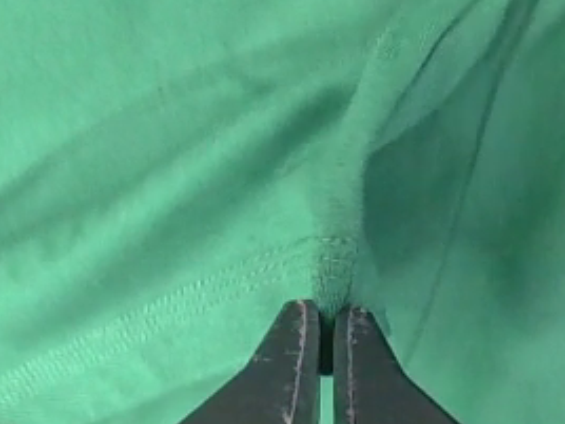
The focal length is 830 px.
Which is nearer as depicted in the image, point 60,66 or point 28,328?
point 60,66

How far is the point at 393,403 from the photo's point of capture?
0.312 ft

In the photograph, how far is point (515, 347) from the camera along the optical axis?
0.198 meters

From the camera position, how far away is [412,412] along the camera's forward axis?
93mm

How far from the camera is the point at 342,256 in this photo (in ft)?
0.475

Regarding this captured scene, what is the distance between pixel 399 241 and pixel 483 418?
0.183 ft

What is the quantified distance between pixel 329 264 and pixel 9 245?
0.108 m

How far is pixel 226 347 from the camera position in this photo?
204 mm

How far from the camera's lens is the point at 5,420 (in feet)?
0.776

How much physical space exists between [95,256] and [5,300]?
3.1cm

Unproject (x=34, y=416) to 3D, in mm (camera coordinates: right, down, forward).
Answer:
(-68, 57, 233)

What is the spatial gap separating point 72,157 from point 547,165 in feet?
0.369

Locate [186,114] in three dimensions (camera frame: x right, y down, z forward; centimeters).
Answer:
(-2.2, -2.2, 19.4)

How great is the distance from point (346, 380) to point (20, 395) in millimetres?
153

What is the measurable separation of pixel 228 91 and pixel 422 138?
45mm

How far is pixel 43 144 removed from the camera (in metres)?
0.206

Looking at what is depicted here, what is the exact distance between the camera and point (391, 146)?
0.580 feet

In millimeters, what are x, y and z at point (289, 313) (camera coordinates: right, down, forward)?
(1, 17, 138)

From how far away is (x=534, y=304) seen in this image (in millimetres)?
192
